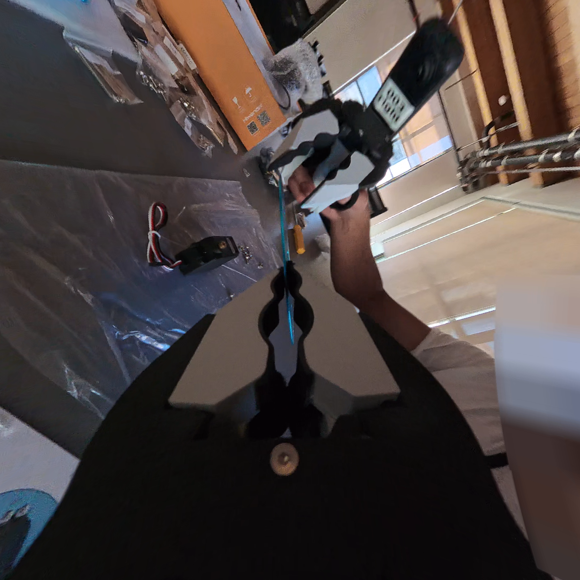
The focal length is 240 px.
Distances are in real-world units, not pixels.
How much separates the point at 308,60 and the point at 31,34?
1.858 feet

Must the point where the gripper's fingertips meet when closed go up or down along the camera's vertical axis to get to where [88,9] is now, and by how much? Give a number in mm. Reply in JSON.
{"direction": "up", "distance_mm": 246}

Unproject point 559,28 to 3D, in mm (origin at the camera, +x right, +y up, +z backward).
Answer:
(3134, 3039, -2828)

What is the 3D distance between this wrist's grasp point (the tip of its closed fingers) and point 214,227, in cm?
16.2

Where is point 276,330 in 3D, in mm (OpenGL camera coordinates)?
(-18, -53, -315)

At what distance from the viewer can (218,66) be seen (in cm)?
36.9

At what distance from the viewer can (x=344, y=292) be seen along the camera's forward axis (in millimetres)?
484

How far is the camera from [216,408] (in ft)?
0.206

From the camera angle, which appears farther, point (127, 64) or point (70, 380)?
point (127, 64)

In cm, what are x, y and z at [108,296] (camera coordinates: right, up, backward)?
(-11.6, -0.4, -15.5)

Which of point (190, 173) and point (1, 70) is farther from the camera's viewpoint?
point (190, 173)

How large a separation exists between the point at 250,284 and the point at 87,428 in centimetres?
20.0

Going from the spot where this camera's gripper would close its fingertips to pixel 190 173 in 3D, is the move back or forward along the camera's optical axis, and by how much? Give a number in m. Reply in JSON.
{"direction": "forward", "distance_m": 0.122}

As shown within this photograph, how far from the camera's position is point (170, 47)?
316 mm

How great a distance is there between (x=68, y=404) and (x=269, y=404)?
160mm

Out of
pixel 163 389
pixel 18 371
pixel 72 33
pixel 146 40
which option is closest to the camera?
pixel 163 389

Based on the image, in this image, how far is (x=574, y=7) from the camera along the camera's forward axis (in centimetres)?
228.4

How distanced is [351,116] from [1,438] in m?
0.329

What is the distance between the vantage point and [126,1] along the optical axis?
273 millimetres

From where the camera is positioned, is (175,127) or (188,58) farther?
(188,58)

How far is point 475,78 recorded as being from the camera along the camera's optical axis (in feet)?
13.674

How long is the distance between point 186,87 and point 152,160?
0.179m

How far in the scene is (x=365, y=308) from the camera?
0.486 metres

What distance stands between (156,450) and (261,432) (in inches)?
7.49

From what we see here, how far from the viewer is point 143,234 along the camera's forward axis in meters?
0.194

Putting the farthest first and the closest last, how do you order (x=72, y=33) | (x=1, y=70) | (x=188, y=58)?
1. (x=188, y=58)
2. (x=72, y=33)
3. (x=1, y=70)

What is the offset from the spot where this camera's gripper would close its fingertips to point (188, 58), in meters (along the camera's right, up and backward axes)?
(-0.146, 0.318, -0.198)
